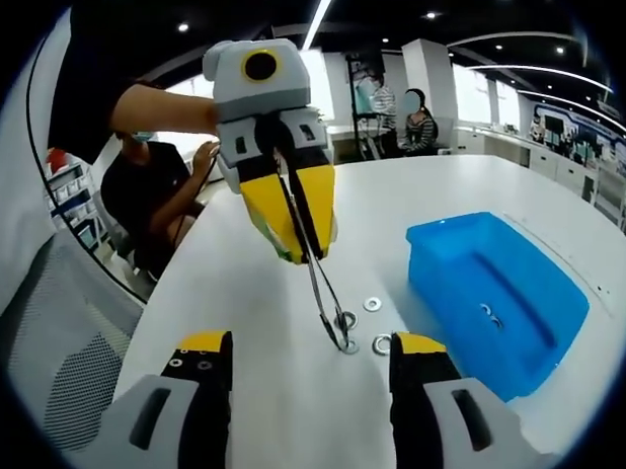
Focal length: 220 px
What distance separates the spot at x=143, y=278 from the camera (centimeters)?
It's roughly 70.9 centimeters from the lens.
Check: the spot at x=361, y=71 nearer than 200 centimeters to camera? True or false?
True
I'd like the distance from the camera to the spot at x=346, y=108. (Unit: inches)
144.9 inches, roughly.
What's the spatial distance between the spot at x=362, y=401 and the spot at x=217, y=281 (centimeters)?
Close to 20.3 centimeters.
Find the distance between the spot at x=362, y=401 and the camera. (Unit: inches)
Approximately 4.1 inches.
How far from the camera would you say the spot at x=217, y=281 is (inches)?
Looks like 9.3 inches.
